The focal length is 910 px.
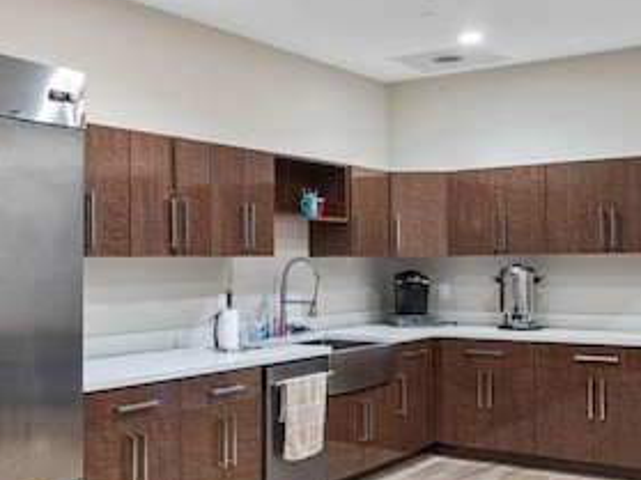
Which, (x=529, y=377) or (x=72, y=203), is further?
(x=529, y=377)

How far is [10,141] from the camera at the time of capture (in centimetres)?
314

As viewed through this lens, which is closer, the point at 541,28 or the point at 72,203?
the point at 72,203

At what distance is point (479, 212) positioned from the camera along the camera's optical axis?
6440mm

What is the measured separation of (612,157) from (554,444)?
6.19 ft

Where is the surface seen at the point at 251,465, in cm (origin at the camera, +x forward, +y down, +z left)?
(438, 109, 34)

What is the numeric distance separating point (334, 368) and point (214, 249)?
0.96 meters

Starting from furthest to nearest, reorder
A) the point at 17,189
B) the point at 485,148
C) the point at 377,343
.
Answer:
the point at 485,148 > the point at 377,343 > the point at 17,189

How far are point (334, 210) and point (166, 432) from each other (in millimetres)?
2637

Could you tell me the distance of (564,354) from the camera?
578 centimetres

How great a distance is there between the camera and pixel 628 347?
5577mm

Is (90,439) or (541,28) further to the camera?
(541,28)

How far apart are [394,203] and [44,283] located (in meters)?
3.71

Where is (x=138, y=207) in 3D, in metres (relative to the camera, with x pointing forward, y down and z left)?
(4.25, -0.15, 0.86)

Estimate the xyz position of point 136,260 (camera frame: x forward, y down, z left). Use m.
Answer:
(4.67, 0.11, 0.96)

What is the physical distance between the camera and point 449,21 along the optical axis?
5421mm

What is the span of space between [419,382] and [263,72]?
7.22 ft

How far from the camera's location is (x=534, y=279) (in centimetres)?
652

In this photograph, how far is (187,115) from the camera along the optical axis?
505 cm

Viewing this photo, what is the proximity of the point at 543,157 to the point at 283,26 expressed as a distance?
7.23ft

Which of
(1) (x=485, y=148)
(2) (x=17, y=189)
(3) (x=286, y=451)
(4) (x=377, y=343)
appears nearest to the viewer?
(2) (x=17, y=189)

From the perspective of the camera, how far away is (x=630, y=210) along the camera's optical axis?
595cm

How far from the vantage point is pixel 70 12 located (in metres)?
4.33
